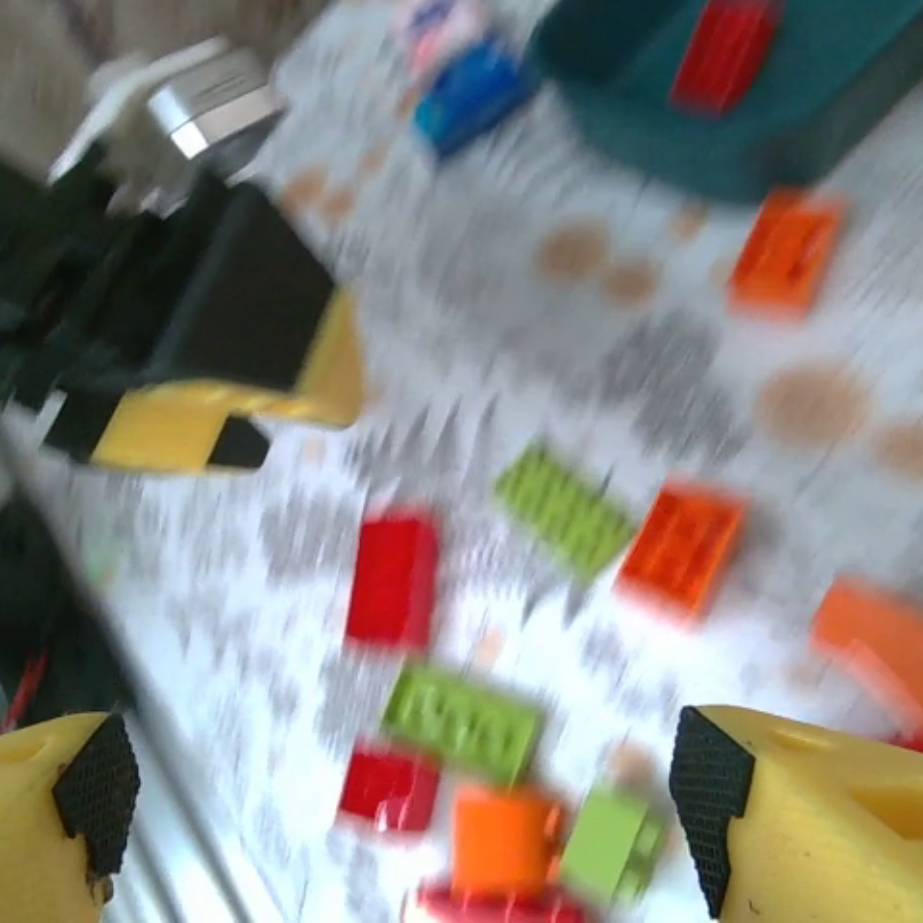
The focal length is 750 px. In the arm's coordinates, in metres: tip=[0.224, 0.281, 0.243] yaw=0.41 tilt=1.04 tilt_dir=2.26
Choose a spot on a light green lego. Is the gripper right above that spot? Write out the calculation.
Light green lego: at (614, 845)
Where the gripper would land: (657, 842)
Error right in the picture ≈ -0.013 m
Error up in the picture ≈ -0.001 m
Picture right, in the arm's axes = (cos(yaw), sin(yaw)) = (cos(0.41), sin(0.41)) = (0.917, 0.399)
Picture up, in the arm's axes = (-sin(yaw), cos(yaw)) = (-0.399, 0.917)
Move = error right × picture right + error up × picture up = -0.013 × (0.917, 0.399) + (-0.001) × (-0.399, 0.917) = (-0.012, -0.006) m
New position = tip + move = (0.224, 0.281) + (-0.012, -0.006) = (0.212, 0.275) m
Distance to move = √((-0.012)² + (-0.006)²) = 0.013 m
Lined up (within 0.02 m)? 0.013 < 0.02, so yes
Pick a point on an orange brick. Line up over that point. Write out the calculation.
Orange brick: at (789, 249)
Where the gripper would land: (657, 842)
Error right in the picture ≈ 0.098 m
Error up in the picture ≈ 0.221 m
Picture right, in the arm's axes = (cos(yaw), sin(yaw)) = (cos(0.41), sin(0.41)) = (0.917, 0.399)
Picture up, in the arm's axes = (-sin(yaw), cos(yaw)) = (-0.399, 0.917)
Move = error right × picture right + error up × picture up = 0.098 × (0.917, 0.399) + 0.221 × (-0.399, 0.917) = (0.002, 0.242) m
New position = tip + move = (0.224, 0.281) + (0.002, 0.242) = (0.226, 0.523) m
Distance to move = √(0.002² + 0.242²) = 0.242 m
Lined up to begin with (within 0.02 m)? 0.242 ≥ 0.02, so no
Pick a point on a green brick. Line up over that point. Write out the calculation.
Green brick: at (481, 731)
Where the gripper would land: (657, 842)
Error right in the picture ≈ -0.064 m
Error up in the picture ≈ 0.044 m
Picture right, in the arm's axes = (cos(yaw), sin(yaw)) = (cos(0.41), sin(0.41)) = (0.917, 0.399)
Picture up, in the arm's axes = (-sin(yaw), cos(yaw)) = (-0.399, 0.917)
Move = error right × picture right + error up × picture up = -0.064 × (0.917, 0.399) + 0.044 × (-0.399, 0.917) = (-0.076, 0.015) m
New position = tip + move = (0.224, 0.281) + (-0.076, 0.015) = (0.148, 0.296) m
Distance to move = √((-0.076)² + 0.015²) = 0.077 m
Lined up to begin with (within 0.02 m)? 0.077 ≥ 0.02, so no
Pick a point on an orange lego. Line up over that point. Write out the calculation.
Orange lego: at (683, 548)
Where the gripper would land: (657, 842)
Error right in the picture ≈ 0.028 m
Error up in the picture ≈ 0.099 m
Picture right, in the arm's axes = (cos(yaw), sin(yaw)) = (cos(0.41), sin(0.41)) = (0.917, 0.399)
Picture up, in the arm's axes = (-sin(yaw), cos(yaw)) = (-0.399, 0.917)
Move = error right × picture right + error up × picture up = 0.028 × (0.917, 0.399) + 0.099 × (-0.399, 0.917) = (-0.014, 0.102) m
New position = tip + move = (0.224, 0.281) + (-0.014, 0.102) = (0.210, 0.383) m
Distance to move = √((-0.014)² + 0.102²) = 0.103 m
Lined up to begin with (within 0.02 m)? 0.103 ≥ 0.02, so no
